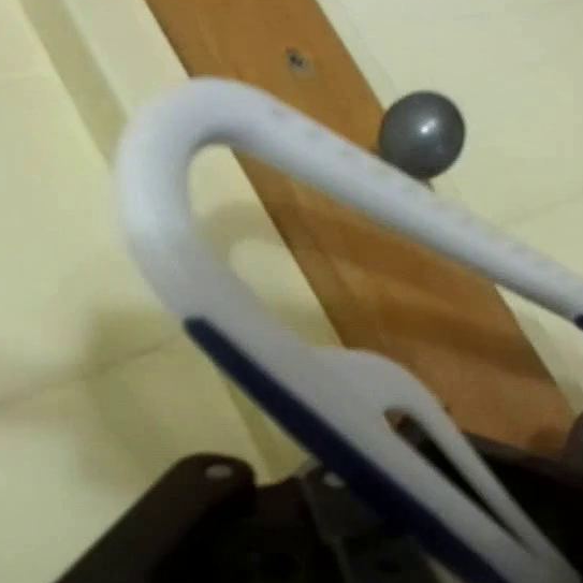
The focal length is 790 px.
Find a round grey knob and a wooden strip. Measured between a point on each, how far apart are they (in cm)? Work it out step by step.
Round grey knob: at (423, 122), depth ≈ 17.6 cm
Wooden strip: at (414, 310), depth ≈ 19.2 cm
Offset in the image plane ≈ 4.1 cm
Depth offset = 19.2 - 17.6 = 1.6 cm
Total distance = √(offset in the image plane² + depth offset²) = √(4.1² + 1.6²) = 4.4 cm
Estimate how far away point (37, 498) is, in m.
0.172
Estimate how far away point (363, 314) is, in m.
0.189
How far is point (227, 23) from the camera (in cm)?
20.6
